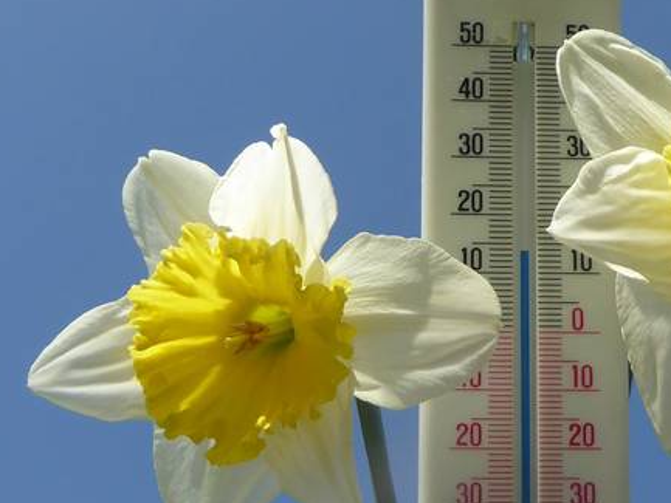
**Where along the depth axis is the daffodil flower near (261, 335), counting from the camera? Roughly is fine.**
32 cm

**The spot at (405, 277) further away than the glass capillary tube near (527, 277)? Reply YES or NO.**
NO

**What's the distance to the spot at (615, 392) from the camera position? Roughly is fine.**
36 cm

**what depth is the spot at (160, 212) at
Roughly is fine.**
33 cm

**depth from camera for the spot at (598, 198)
Roughly is fine.**
31 cm

